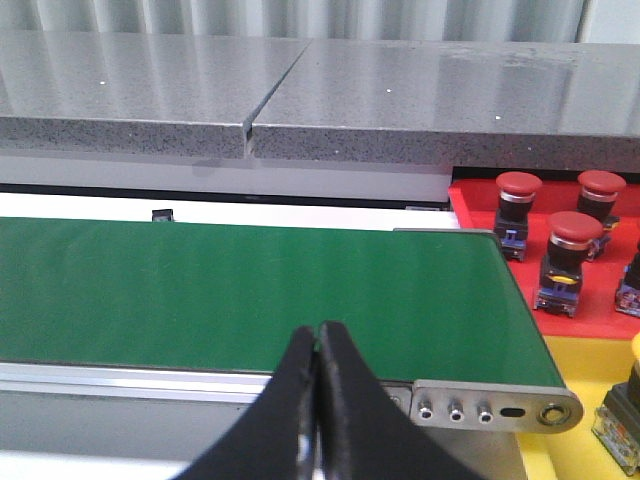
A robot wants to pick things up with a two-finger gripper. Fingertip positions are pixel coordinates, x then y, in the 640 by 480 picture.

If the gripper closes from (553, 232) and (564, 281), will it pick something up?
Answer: Yes

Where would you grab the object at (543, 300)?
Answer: [[524, 248], [608, 268]]

